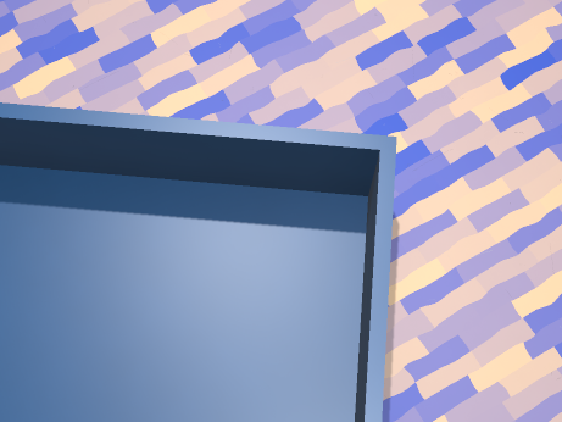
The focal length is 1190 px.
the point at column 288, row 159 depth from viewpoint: 68.9 centimeters
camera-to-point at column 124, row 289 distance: 70.9 centimeters
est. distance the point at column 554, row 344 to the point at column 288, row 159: 19.2 centimeters
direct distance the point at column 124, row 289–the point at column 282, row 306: 9.4 centimeters
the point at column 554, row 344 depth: 70.6 centimeters
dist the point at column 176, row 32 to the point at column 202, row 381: 23.0 centimeters
